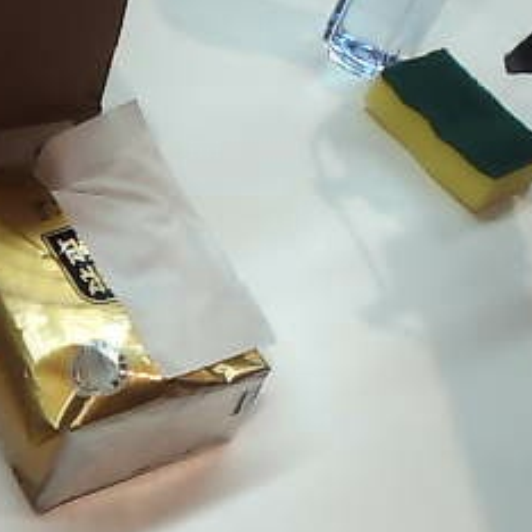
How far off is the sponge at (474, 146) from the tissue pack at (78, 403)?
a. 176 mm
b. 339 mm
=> b
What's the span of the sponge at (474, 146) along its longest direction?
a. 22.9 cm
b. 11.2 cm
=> b
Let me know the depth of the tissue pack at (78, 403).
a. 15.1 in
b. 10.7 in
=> a
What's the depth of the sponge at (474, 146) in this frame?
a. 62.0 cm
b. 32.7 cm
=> a
